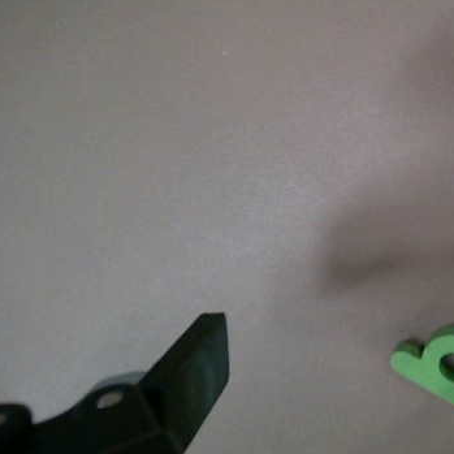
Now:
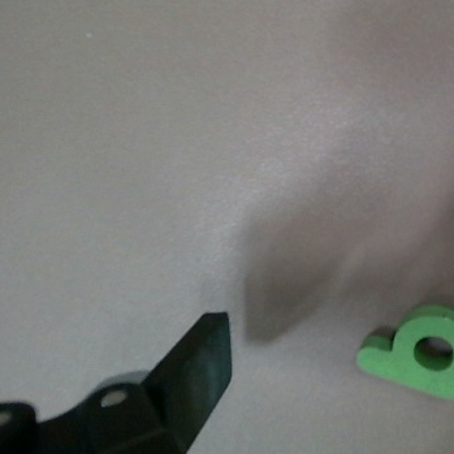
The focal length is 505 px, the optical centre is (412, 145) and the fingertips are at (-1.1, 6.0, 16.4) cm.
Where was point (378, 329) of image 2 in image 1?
[411, 339]
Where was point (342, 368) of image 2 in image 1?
[377, 365]
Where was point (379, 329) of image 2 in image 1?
[412, 339]
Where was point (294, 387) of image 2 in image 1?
[332, 372]
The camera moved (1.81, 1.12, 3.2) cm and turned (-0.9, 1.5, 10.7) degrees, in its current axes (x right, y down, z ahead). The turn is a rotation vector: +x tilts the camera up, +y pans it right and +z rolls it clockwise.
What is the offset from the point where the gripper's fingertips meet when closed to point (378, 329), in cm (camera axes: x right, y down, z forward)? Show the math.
Same point in image 1: (411, 339)
Lens distortion: small
Without the rotation = (411, 339) rotated by (0.9, -1.5, -10.7) degrees = (433, 328)
Shift in x = 433 - 378 = 55 px
Pixels from centre = 433 - 412 = 21 px
Depth = (focal length * move right - pixels from centre * move ahead) / shift = (505 * 1.81 - 21 * 3.2) / 55 = (914.05 - 67.2) / 55 = 846.85 / 55 = 15.4 cm
Right of the camera = (x - centre x) * depth / focal length = (378 - 412) * 15.4 / 505 = -1.0 cm
Down from the camera = (y - centre y) * depth / focal length = (329 - 145) * 15.4 / 505 = 5.6 cm
From the fingertips = (right, down, depth) - fingertips = (-1.0, 5.6, 15.4) - (-1.1, 6.0, 16.4) = (0.1, -0.4, -1.0) cm
Would closing now pinch that exact spot? yes
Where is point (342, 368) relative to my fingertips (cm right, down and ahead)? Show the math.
Same point in image 1: (377, 365)
Lens distortion: small
Without the rotation = (377, 365) rotated by (0.9, -1.5, -10.7) degrees = (405, 360)
Shift in x = 405 - 342 = 63 px
Pixels from centre = 405 - 412 = -7 px
Depth = (focal length * move right - pixels from centre * move ahead) / shift = (505 * 1.81 - (-7) * 3.2) / 63 = (914.05 - (-22.4)) / 63 = 936.45 / 63 = 14.9 cm
Right of the camera = (x - centre x) * depth / focal length = (342 - 412) * 14.9 / 505 = -2.1 cm
Down from the camera = (y - centre y) * depth / focal length = (368 - 145) * 14.9 / 505 = 6.6 cm
From the fingertips = (right, down, depth) - fingertips = (-2.1, 6.6, 14.9) - (-1.1, 6.0, 16.4) = (-1.0, 0.6, -1.5) cm
Would closing now pinch that exact spot? yes
